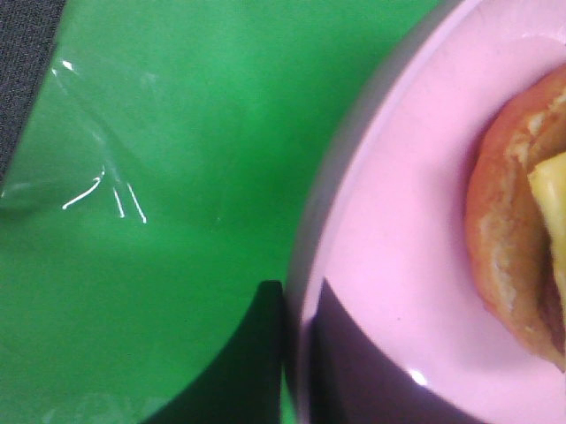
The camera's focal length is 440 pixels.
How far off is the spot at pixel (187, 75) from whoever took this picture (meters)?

0.185 m.

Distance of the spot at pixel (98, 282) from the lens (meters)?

0.190 m from the camera.

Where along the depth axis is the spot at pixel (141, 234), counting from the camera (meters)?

Estimated at 0.194 m.

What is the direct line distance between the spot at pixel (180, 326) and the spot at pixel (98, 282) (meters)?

Roughly 0.047 m in a straight line.

